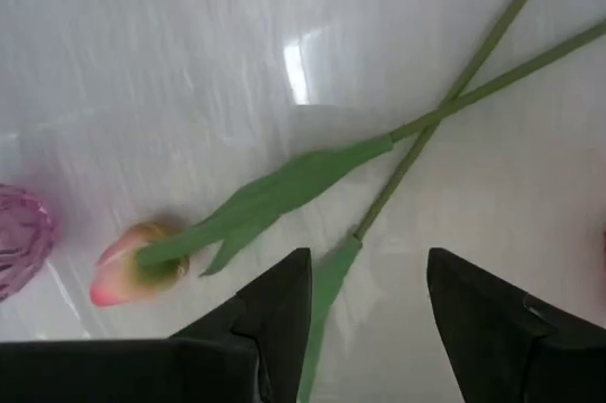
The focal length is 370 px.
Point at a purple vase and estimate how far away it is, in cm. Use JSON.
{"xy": [11, 222], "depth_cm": 15.9}
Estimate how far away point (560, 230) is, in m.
0.152
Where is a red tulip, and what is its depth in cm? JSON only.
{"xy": [127, 282], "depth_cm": 14.7}
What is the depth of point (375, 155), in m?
0.153
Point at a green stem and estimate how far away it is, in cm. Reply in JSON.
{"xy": [429, 130], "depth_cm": 14.7}
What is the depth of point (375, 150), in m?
0.153
